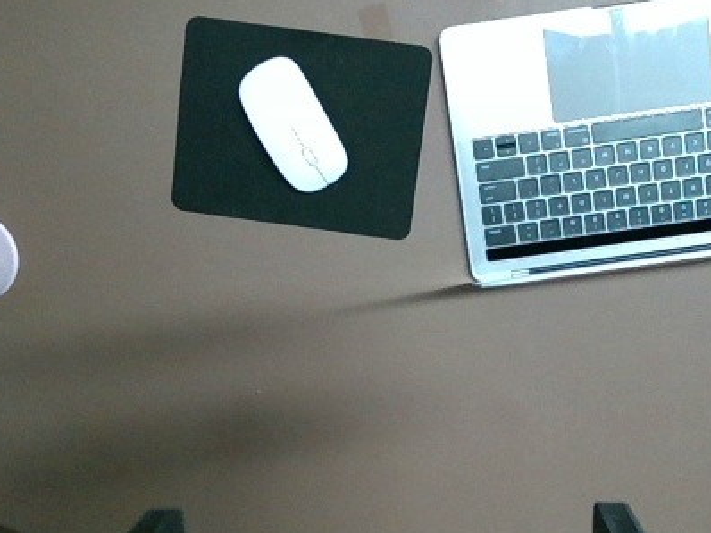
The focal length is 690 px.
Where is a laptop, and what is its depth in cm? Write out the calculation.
Position in the image: (638, 135)
Endpoints: (623, 4), (658, 263)
Size in pixels = √((658 − 623)² + (263 − 4)²) = 261 px
Real size ≈ 21.5 cm
Depth = focal length × real size ÷ size in pixels = 690 × 21.5 ÷ 261 = 56.8 cm
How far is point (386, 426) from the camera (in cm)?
61.7
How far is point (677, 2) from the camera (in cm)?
55.7
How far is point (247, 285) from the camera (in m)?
0.602
